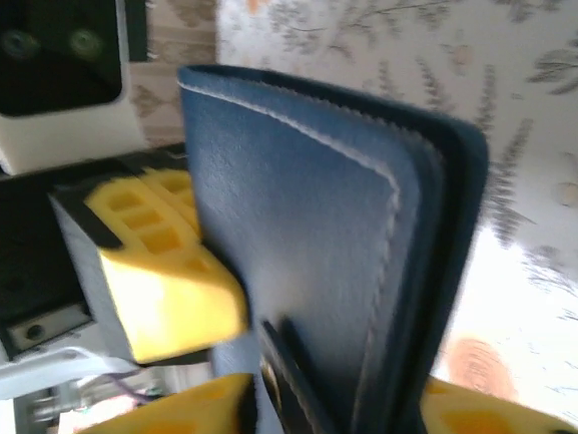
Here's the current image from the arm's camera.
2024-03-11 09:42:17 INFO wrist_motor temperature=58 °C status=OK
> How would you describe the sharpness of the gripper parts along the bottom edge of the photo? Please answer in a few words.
Blurred and out of focus
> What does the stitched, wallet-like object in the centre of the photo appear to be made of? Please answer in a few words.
Leather or imitation leather
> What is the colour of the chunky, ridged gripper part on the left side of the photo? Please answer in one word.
Yellow
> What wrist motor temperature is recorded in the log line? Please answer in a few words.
58 °C
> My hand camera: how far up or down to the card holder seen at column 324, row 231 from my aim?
Up: 0.049 m.
